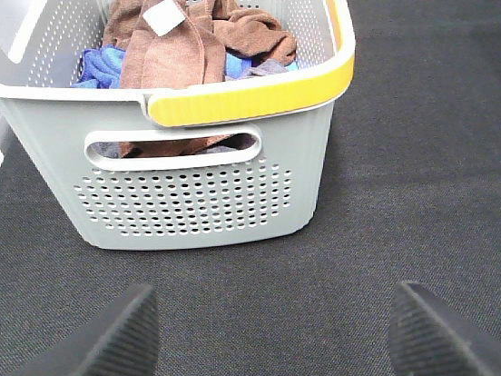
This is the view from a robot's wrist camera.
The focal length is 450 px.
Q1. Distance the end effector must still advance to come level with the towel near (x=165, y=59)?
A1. 0.373 metres

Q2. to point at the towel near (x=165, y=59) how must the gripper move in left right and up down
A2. left: 0.102 metres; up: 0.042 metres

